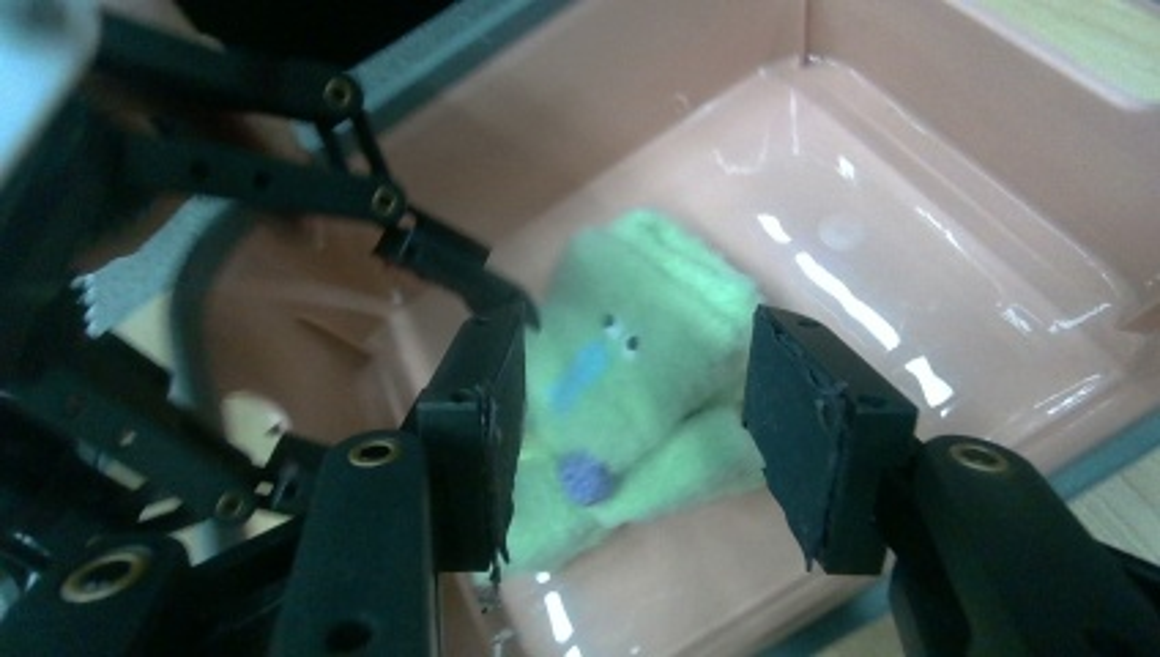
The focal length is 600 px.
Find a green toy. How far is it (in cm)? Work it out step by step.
Location: (638, 444)
Opposite edges: (636, 212), (636, 521)
Apparent size = 521 − 212 = 309 px
Real size ≈ 9.4 cm
Distance from the camera = focal length × real size / apparent size = 600 × 9.4 / 309 = 18.3 cm
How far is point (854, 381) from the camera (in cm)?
7.6
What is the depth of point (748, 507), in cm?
18.9
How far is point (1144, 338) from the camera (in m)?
0.176
